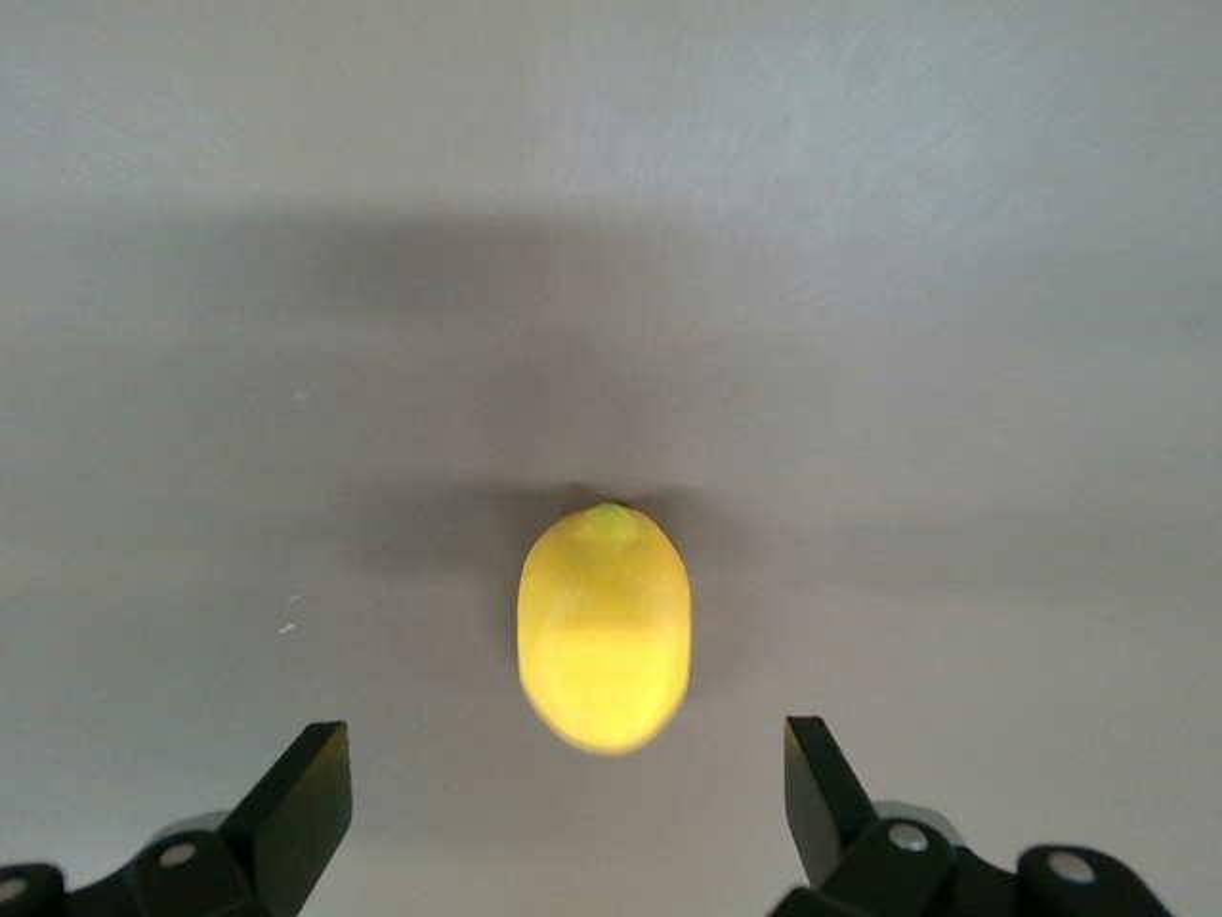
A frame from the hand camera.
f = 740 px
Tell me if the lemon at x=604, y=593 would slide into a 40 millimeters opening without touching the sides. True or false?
False.
